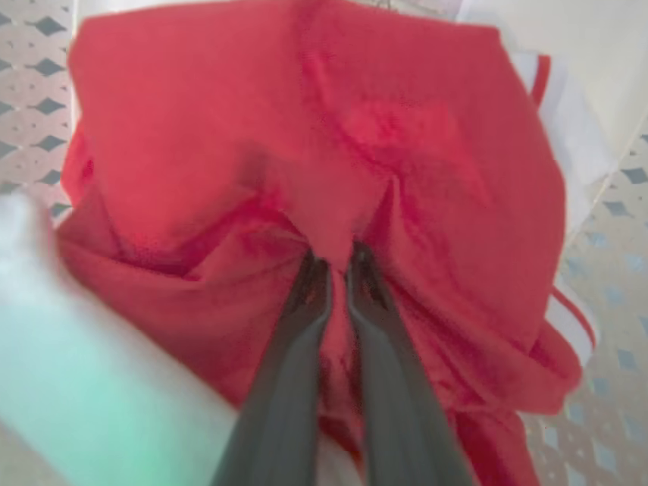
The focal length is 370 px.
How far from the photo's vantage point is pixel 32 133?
0.425 feet

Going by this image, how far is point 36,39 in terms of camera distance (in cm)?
11.9

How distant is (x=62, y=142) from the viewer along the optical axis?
139mm

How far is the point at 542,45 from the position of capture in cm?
11.9

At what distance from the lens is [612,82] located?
0.385 feet

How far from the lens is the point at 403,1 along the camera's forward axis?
0.391 feet

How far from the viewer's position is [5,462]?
0.113 m
